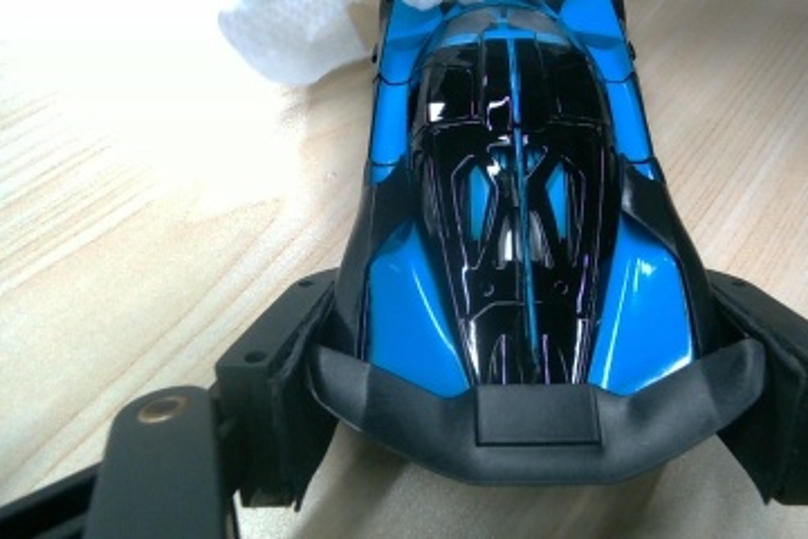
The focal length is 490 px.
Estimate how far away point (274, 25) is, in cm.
13.8
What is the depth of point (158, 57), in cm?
15.6
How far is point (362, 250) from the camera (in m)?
0.079
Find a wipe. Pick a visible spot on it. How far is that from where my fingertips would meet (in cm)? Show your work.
Where the fingertips would meet: at (511, 302), depth ≈ 11.4 cm
Wipe: at (292, 41), depth ≈ 14.1 cm
Forward = object depth − fingertip depth = 14.1 − 11.4 = 2.7 cm
Right of the fingertips ≈ -6.1 cm
Down from the fingertips ≈ -7.4 cm
Distance = √(forward² + right² + down²) = √(2.7² + (-6.1)² + (-7.4)²) = 10.0 cm
